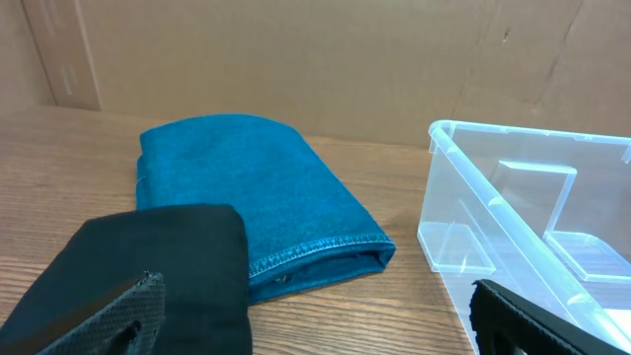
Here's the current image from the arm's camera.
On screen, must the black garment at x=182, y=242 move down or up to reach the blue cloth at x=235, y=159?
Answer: Up
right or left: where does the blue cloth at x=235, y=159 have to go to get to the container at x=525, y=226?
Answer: Right
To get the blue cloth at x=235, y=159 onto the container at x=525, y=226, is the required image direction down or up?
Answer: Down
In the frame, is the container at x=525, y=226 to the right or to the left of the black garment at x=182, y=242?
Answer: Right
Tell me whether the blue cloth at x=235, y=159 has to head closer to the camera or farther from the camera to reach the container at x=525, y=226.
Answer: Closer
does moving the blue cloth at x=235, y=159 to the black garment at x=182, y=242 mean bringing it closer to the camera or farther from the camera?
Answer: Closer
